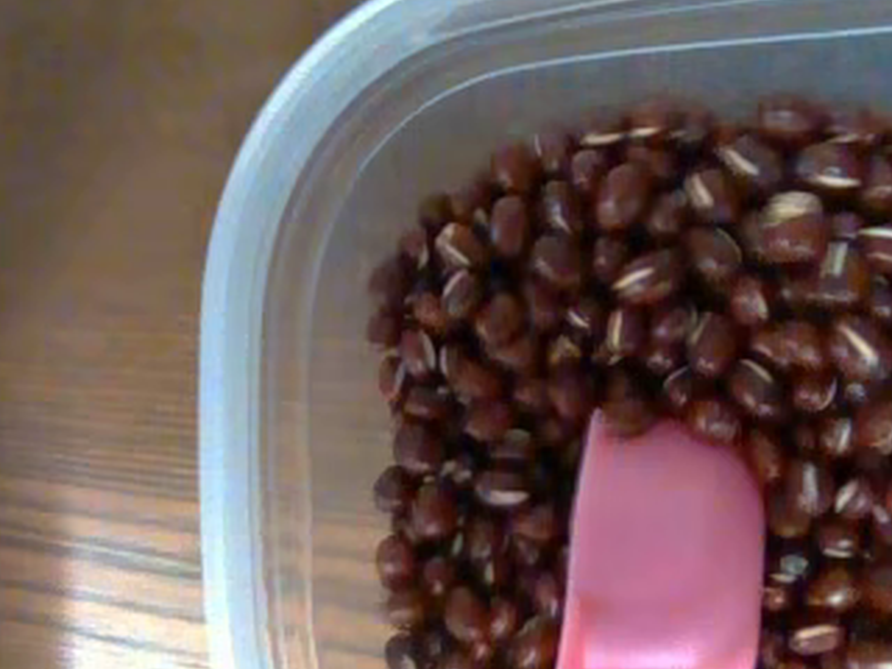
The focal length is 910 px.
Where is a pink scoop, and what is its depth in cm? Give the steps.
Location: (656, 656)
Opposite edges: (571, 569), (759, 590)
Span in the image = sqrt((759 - 571)^2 + (590 - 569)^2) = 189 px
Physical span: about 2.3 cm
Distance = focal length * physical span / span in the image = 910 * 2.3 / 189 = 11.1 cm
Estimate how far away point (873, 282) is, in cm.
10.7
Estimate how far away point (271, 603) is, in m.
0.113
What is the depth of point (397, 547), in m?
0.125
